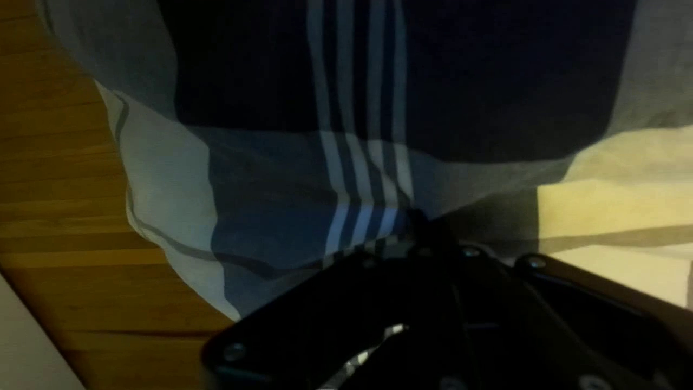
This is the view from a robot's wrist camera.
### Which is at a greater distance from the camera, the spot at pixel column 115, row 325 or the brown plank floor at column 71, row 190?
The spot at pixel column 115, row 325

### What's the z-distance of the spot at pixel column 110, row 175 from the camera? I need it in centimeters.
Around 103.8 cm

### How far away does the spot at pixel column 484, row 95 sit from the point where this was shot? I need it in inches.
Around 4.9 in

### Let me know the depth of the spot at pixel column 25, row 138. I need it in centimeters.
Around 100.2 cm

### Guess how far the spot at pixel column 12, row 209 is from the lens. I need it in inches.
Around 45.1 in

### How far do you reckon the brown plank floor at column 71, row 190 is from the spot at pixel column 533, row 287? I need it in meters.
Around 1.264 m

